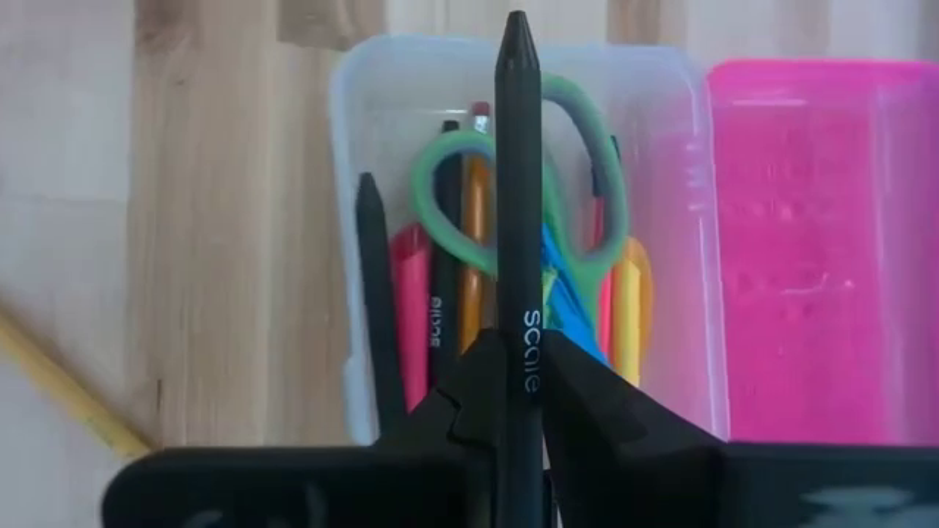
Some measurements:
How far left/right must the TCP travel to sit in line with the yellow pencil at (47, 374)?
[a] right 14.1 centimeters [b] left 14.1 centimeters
[b] left 14.1 centimeters
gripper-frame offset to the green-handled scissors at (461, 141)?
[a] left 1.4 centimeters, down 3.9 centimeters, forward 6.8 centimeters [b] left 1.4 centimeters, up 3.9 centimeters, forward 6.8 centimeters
[b] left 1.4 centimeters, up 3.9 centimeters, forward 6.8 centimeters
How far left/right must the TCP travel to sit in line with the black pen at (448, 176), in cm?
Left 1.8 centimeters
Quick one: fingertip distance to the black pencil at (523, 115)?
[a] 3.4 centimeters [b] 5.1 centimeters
[b] 5.1 centimeters
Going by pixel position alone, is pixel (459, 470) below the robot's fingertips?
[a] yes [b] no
[a] yes
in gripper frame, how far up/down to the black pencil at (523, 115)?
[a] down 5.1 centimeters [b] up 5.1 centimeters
[b] up 5.1 centimeters
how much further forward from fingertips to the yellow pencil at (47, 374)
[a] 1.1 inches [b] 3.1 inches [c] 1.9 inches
[a] 1.1 inches
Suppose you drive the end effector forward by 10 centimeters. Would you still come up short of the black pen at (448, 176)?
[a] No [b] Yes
[a] No
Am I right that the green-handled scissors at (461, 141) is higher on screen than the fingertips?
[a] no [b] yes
[b] yes
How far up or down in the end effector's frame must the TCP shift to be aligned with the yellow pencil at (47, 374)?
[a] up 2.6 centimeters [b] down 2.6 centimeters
[b] down 2.6 centimeters
